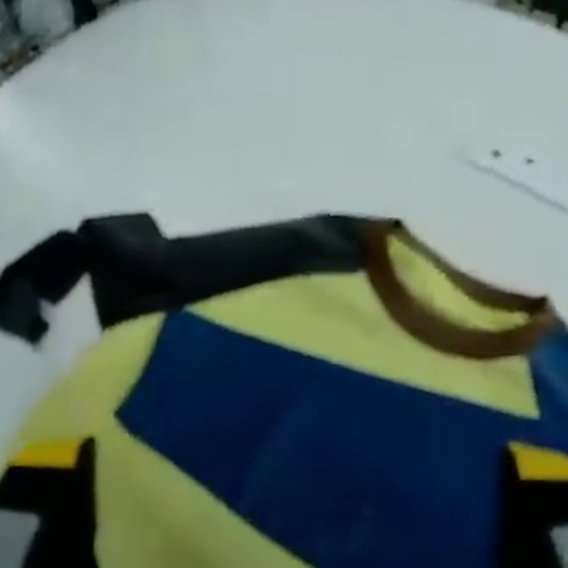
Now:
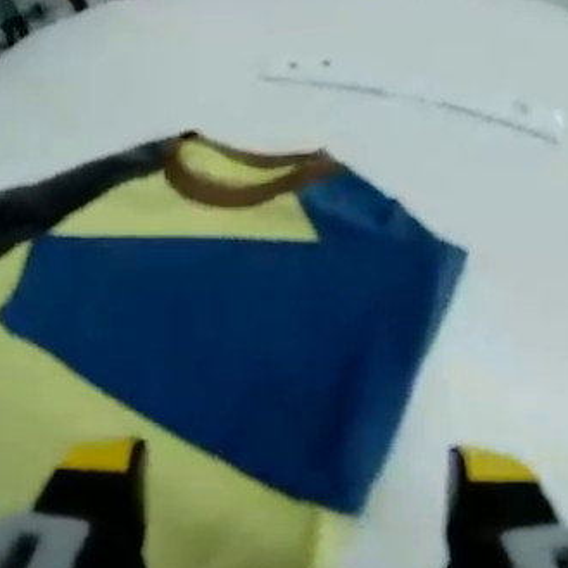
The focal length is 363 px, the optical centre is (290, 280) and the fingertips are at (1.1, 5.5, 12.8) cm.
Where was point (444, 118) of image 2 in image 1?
out of view
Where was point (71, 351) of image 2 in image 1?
[232, 488]
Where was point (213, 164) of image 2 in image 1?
[435, 287]
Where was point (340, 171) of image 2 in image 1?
[562, 331]
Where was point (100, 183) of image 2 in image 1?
[273, 264]
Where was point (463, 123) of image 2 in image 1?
out of view
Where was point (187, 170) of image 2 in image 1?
[405, 286]
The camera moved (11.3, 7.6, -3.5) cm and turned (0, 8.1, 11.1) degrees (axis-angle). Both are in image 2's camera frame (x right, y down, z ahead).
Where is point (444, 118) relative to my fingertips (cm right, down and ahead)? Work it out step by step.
In image 1: out of view, so can't triangulate
Depth ≈ 26.9 cm
Right of the camera ≈ 13.2 cm
Down from the camera ≈ -13.9 cm
From the fingertips = (right, down, depth) - fingertips = (13.2, -13.9, 26.9) - (1.1, 5.5, 12.8) = (12.1, -19.4, 14.1) cm
Between the fingers? no
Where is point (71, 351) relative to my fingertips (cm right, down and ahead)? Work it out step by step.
In image 1: (232, 488)
Lens distortion: too large to triangulate
Depth ≈ 20.1 cm
Right of the camera ≈ -14.1 cm
Down from the camera ≈ 4.6 cm
From the fingertips = (right, down, depth) - fingertips = (-14.1, 4.6, 20.1) - (1.1, 5.5, 12.8) = (-15.2, -0.9, 7.3) cm
Between the fingers? no
